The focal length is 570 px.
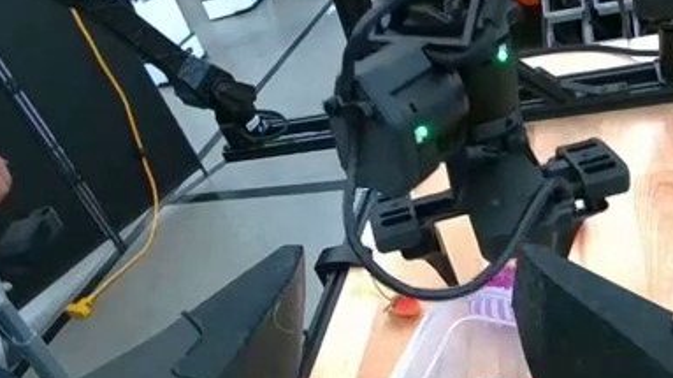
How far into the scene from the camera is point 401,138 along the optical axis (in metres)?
0.304

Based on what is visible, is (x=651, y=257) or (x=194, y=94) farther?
(x=194, y=94)

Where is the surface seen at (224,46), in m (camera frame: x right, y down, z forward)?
(-0.825, -1.049, 4.171)

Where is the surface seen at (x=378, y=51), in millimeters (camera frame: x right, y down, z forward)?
(24, -77, 318)

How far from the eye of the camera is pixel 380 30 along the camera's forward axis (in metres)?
0.324

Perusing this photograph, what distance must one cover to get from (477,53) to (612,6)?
2.142 metres

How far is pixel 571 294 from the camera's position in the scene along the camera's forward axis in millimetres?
81

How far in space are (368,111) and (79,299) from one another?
2172mm

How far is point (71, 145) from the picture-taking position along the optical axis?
2284 mm

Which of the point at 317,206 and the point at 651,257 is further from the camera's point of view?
the point at 317,206

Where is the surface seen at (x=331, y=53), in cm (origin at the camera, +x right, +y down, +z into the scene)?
(-3.0, -81.5, 339.6)

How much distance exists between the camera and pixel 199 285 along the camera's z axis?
2.032 meters

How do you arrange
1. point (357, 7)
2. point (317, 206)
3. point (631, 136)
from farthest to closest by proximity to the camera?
point (317, 206), point (357, 7), point (631, 136)

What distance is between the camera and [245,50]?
392.2 cm

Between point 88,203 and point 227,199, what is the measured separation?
559mm

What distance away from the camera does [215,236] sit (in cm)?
226.1

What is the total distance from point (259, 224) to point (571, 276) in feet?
7.149

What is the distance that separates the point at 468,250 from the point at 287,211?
5.648 ft

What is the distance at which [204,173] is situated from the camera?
2786mm

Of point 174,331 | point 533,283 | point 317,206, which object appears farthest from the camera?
point 317,206

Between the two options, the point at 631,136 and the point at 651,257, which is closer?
the point at 651,257

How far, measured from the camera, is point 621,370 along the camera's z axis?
6.9 centimetres

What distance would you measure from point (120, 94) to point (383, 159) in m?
2.357
